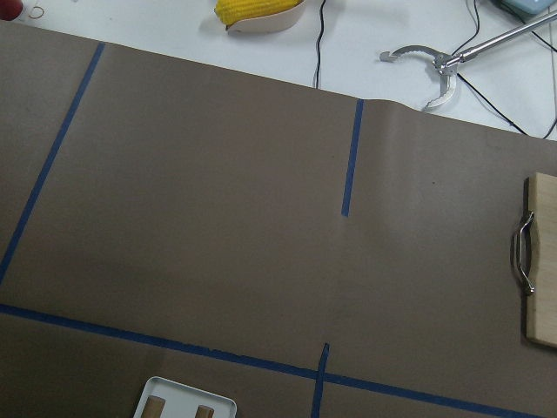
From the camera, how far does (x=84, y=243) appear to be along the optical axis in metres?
0.508

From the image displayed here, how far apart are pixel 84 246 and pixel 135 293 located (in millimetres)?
90

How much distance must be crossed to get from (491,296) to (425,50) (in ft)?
1.590

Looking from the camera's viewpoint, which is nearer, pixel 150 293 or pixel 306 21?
pixel 150 293

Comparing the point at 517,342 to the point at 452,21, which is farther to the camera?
the point at 452,21

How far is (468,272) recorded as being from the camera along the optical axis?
540 millimetres

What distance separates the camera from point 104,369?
1.516 ft

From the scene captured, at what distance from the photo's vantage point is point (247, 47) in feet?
2.486

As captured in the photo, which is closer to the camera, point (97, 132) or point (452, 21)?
point (97, 132)

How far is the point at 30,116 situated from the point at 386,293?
53.9 cm

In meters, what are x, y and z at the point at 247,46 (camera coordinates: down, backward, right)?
(-0.308, -0.758, -0.059)

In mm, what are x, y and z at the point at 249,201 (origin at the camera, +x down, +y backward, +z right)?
(-13, -546, -40)

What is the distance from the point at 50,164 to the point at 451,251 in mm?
551

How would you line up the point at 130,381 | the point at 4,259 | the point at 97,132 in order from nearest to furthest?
1. the point at 130,381
2. the point at 4,259
3. the point at 97,132

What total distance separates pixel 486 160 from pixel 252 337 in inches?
16.63

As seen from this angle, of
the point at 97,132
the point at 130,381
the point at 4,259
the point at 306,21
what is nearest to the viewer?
the point at 130,381

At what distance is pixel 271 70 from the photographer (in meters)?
0.746

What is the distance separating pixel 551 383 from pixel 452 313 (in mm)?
144

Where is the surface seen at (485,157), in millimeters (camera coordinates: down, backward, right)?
(-80, -602, 307)

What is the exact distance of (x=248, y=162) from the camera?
565 millimetres

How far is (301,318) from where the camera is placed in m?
0.501

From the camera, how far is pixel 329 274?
52.2 cm

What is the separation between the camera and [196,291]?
0.500 m
